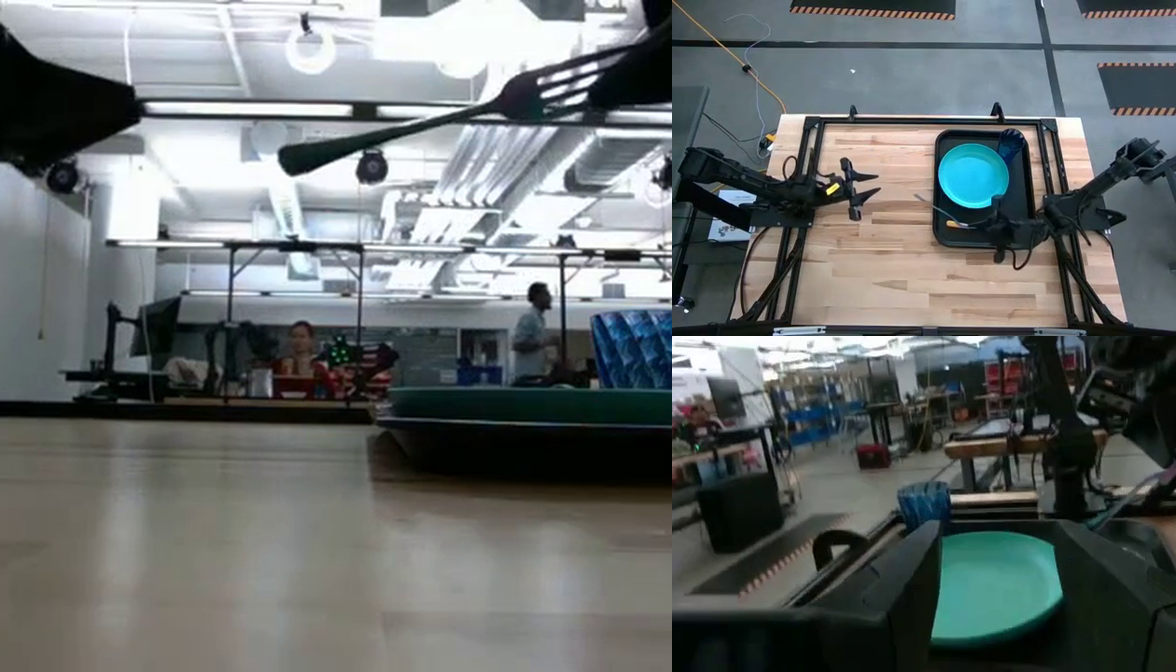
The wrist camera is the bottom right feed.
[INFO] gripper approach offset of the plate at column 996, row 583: 31.7 cm.
